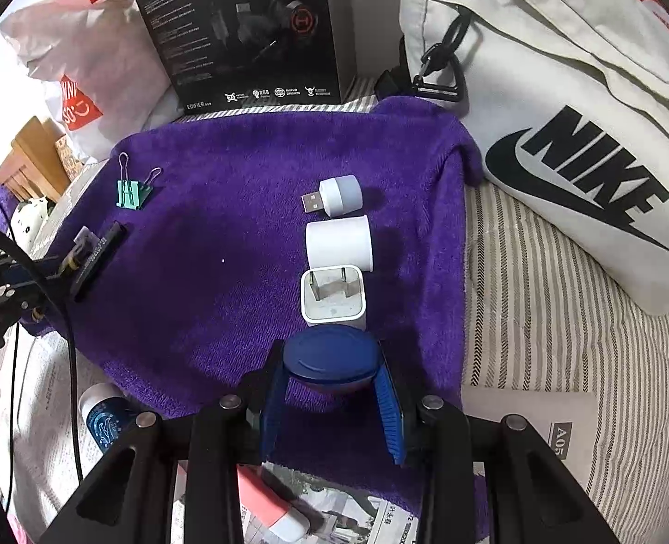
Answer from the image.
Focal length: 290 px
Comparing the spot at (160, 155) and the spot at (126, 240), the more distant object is the spot at (160, 155).
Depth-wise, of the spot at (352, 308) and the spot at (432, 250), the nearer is the spot at (352, 308).
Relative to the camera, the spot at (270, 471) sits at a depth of 11 cm.
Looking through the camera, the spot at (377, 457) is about 11 cm away.
